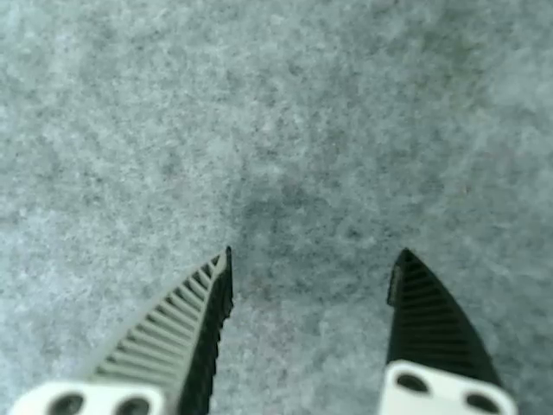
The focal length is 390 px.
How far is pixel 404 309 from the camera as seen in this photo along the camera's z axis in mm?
96

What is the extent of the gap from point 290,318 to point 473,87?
0.088 metres

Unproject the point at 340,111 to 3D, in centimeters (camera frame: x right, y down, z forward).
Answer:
(2.0, -2.9, 11.6)

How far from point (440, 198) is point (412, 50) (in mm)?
44

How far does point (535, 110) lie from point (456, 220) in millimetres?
38

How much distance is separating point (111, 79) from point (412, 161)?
95mm

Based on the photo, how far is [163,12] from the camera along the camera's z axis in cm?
11.5

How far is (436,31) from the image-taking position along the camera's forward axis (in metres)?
0.111

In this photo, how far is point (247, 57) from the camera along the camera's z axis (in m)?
0.116

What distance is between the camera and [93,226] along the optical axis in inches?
5.01

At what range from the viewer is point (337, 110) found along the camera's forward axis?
11.6cm

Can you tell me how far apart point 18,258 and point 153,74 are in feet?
0.249

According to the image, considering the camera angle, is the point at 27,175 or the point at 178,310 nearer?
the point at 178,310

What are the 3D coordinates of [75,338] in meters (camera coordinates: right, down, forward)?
(-0.068, 0.044, 0.133)

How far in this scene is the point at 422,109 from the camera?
11.4cm

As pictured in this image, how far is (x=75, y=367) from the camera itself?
0.133 m

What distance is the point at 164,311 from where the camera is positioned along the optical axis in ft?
0.317

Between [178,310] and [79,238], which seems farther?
[79,238]

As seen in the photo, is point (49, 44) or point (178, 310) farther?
point (49, 44)

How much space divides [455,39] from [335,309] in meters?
0.087

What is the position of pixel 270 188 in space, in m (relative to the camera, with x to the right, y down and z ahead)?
(-0.001, -0.007, 0.120)
